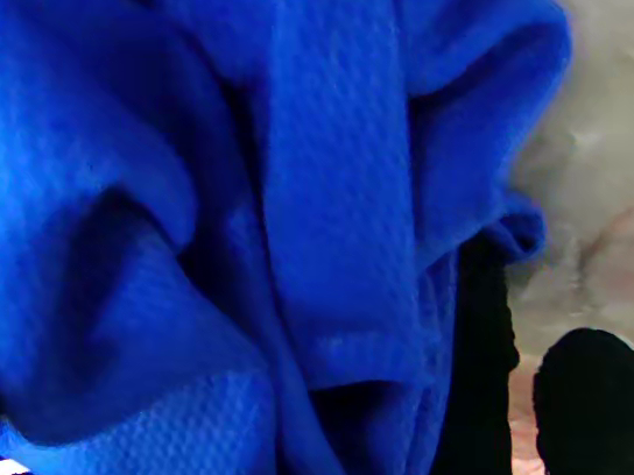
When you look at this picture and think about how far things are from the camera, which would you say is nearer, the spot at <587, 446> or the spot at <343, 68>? spot at <343, 68>
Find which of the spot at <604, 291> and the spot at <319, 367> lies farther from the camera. spot at <604, 291>
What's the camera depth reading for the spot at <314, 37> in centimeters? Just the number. 6.6
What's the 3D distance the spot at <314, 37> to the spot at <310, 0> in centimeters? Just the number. 0.3
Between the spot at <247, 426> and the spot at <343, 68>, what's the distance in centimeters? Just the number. 3.8
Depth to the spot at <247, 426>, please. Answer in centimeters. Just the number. 6.5
